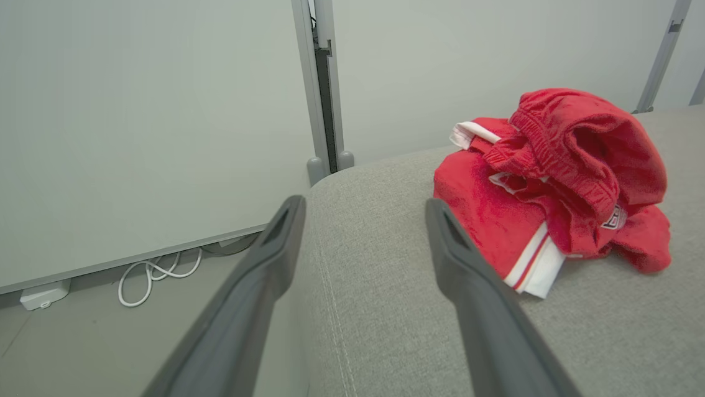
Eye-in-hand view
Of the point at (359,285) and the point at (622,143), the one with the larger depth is the point at (359,285).
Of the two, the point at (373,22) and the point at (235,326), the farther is the point at (373,22).
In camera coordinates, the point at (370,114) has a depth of 73.2 cm.
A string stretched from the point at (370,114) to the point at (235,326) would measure 70.9 cm.
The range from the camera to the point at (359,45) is 63.7 cm.
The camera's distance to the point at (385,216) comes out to 34.2 cm.
